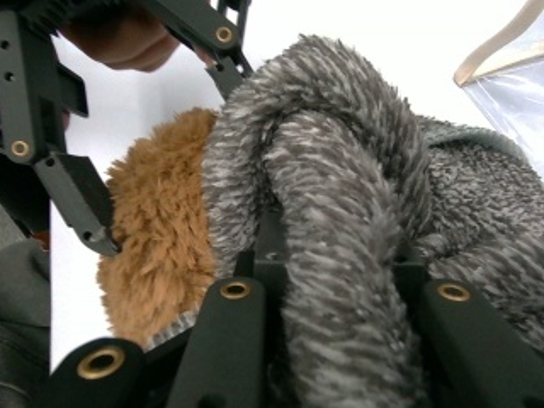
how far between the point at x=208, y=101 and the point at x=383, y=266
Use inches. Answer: Estimated: 9.8 inches.
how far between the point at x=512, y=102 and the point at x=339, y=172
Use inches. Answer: Estimated: 9.2 inches.
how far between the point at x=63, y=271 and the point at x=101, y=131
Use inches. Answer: Estimated: 4.4 inches.
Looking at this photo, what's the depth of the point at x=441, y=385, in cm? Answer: Maybe 6.3 centimetres.
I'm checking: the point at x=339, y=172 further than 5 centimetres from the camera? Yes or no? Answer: Yes.
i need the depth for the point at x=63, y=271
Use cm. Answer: Estimated at 24.0 centimetres.
